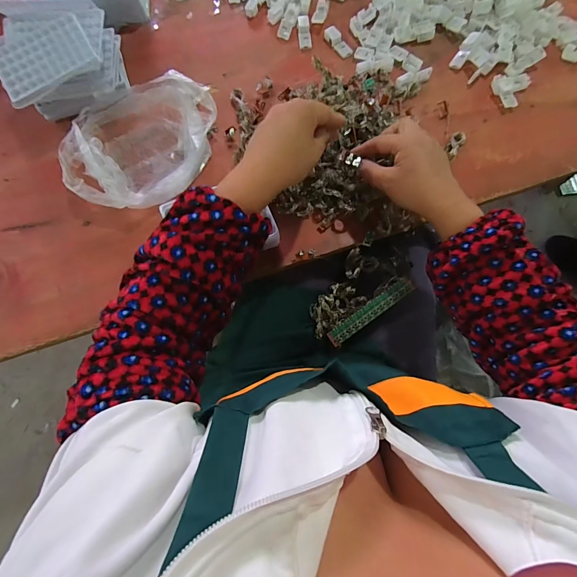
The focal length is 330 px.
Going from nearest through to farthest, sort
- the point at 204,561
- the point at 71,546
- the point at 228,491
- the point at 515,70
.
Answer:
the point at 204,561 < the point at 71,546 < the point at 228,491 < the point at 515,70

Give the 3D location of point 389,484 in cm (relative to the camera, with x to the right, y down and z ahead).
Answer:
(7.5, 14.5, 24.9)

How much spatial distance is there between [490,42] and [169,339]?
0.623m

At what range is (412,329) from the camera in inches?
18.22

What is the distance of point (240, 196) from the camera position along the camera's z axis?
31.2cm

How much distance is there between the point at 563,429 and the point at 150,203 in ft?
1.563

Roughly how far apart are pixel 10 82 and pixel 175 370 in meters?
0.449

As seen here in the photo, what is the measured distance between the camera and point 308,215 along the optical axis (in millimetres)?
443

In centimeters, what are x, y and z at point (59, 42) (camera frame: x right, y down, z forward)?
(-30.2, -32.5, 43.0)

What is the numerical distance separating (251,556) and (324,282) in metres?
0.356

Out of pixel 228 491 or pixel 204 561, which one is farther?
pixel 228 491

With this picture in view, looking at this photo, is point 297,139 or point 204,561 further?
point 297,139

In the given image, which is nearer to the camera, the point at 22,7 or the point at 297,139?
the point at 297,139

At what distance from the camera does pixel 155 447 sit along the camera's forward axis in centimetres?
20.0

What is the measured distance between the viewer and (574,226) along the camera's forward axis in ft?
3.191

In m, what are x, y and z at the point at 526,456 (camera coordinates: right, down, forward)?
(0.159, 0.112, 0.225)

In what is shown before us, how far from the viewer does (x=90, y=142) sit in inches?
16.46

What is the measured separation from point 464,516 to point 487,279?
0.216 m

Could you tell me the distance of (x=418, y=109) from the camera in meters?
0.480

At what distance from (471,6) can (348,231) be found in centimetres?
42.7

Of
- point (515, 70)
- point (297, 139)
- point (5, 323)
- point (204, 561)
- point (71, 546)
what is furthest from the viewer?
point (515, 70)

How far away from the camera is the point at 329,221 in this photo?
436 millimetres

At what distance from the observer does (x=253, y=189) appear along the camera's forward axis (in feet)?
1.028
